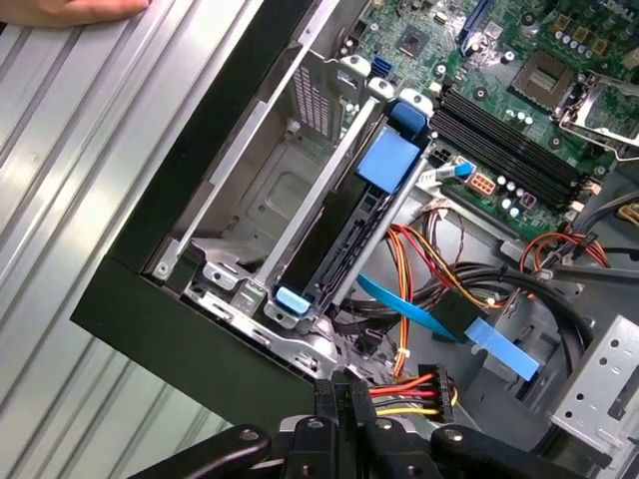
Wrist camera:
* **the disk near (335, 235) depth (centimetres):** 19.6
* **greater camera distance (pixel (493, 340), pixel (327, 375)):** pixel (327, 375)
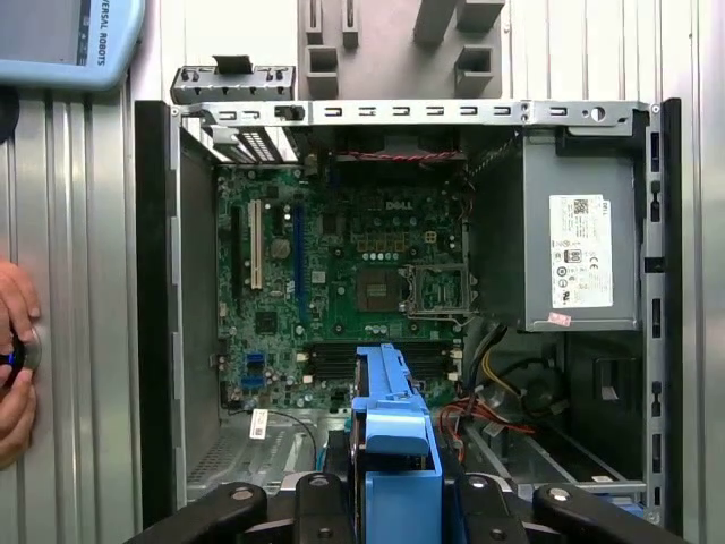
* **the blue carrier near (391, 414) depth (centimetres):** 13.1
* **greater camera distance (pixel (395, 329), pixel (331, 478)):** pixel (395, 329)
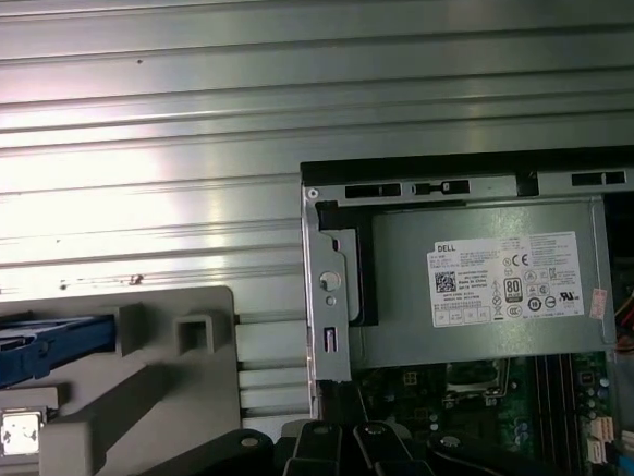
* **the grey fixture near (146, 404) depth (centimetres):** 32.2
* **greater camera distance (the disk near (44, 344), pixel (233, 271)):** pixel (233, 271)
